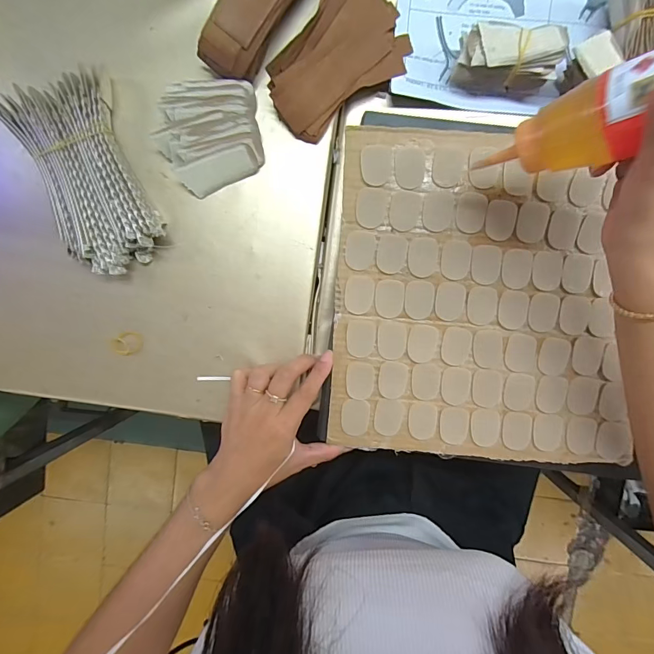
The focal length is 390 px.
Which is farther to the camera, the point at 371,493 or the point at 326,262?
the point at 371,493

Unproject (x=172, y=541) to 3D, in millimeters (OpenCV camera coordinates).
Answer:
(-134, 185, 336)

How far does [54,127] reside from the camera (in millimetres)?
341

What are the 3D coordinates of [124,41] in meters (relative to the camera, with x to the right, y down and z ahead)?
(-0.185, -0.260, 0.353)

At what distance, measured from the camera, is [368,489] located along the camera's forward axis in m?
0.429

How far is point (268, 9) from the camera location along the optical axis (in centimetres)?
32.3

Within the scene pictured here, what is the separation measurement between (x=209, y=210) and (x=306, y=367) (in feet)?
0.582

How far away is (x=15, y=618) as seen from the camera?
1278 mm

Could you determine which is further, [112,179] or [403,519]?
[403,519]

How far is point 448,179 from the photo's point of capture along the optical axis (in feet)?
1.119

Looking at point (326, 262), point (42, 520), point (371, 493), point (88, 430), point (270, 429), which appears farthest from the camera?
point (42, 520)

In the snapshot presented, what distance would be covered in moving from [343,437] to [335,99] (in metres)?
0.307

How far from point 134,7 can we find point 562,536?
1.482 meters

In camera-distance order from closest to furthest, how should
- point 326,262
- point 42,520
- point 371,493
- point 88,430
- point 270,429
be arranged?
point 270,429
point 326,262
point 371,493
point 88,430
point 42,520

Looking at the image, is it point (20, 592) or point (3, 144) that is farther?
point (20, 592)

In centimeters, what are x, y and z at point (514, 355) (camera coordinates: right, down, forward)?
(17.1, 2.6, 35.4)

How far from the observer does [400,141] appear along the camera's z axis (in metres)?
0.340

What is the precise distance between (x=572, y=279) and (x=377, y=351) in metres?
0.184

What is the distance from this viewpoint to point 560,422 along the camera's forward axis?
357 mm

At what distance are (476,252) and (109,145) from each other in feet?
1.114

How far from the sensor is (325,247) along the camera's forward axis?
1.259ft

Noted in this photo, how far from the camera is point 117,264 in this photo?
359 millimetres

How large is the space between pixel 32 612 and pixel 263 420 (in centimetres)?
156.7
